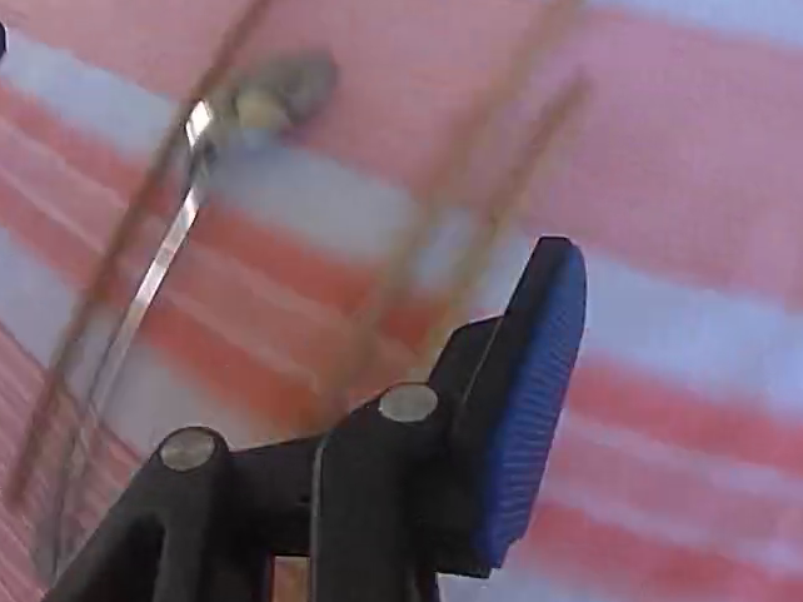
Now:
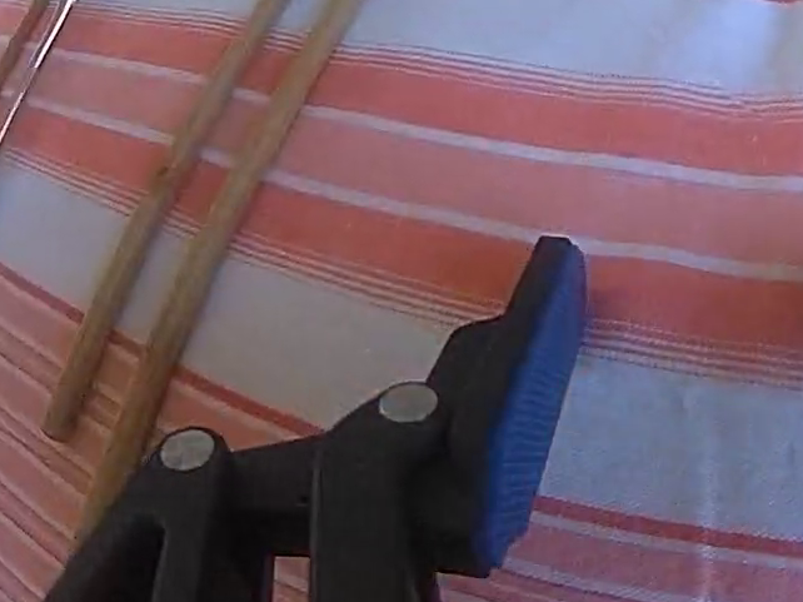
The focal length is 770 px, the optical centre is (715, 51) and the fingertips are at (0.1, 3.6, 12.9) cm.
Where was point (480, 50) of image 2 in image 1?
[607, 344]
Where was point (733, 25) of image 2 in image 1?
out of view
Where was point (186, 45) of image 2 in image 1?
[324, 282]
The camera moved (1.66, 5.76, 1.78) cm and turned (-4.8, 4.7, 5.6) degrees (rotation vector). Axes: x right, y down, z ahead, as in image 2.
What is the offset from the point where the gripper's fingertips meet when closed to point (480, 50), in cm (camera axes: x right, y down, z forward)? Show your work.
Match in image 1: (607, 344)
Lens distortion: too large to triangulate
Depth ≈ 15.7 cm
Right of the camera = (x - centre x) × depth / focal length = (480 - 715) × 15.7 / 770 = -4.8 cm
Down from the camera = (y - centre y) × depth / focal length = (50 - 51) × 15.7 / 770 = 0.0 cm
From the fingertips = (right, down, depth) - fingertips = (-4.8, 0.0, 15.7) - (0.1, 3.6, 12.9) = (-4.9, -3.6, 2.8) cm
Is that point where the fingertips would close? no
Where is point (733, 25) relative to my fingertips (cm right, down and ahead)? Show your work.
Match in image 1: out of view, so can't triangulate
Depth ≈ 16.0 cm
Right of the camera = (x - centre x) × depth / focal length = (733 - 715) × 16.0 / 770 = 0.4 cm
Down from the camera = (y - centre y) × depth / focal length = (25 - 51) × 16.0 / 770 = -0.5 cm
From the fingertips = (right, down, depth) - fingertips = (0.4, -0.5, 16.0) - (0.1, 3.6, 12.9) = (0.3, -4.1, 3.1) cm
Is that point where the fingertips would close? no
